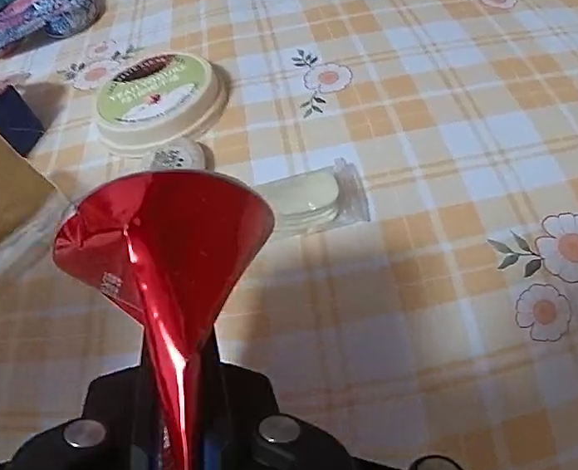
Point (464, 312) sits 206 mm from the camera.
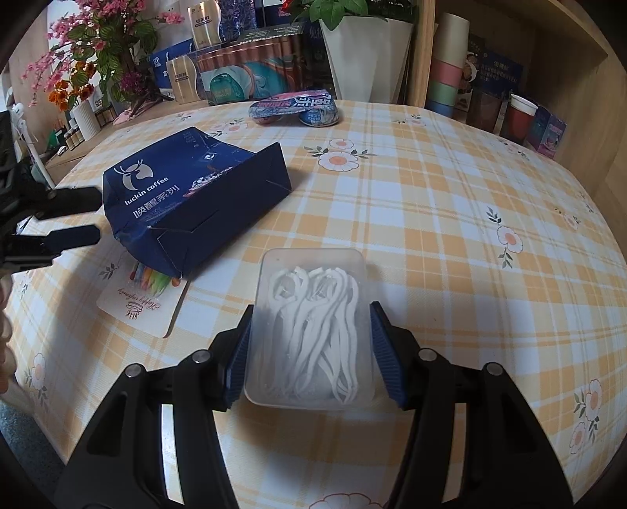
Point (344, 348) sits 109 mm from the camera.
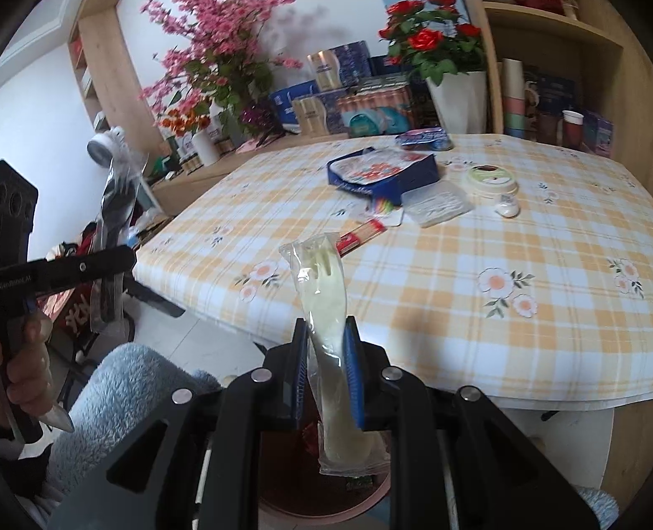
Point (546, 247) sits 215 mm from the camera.
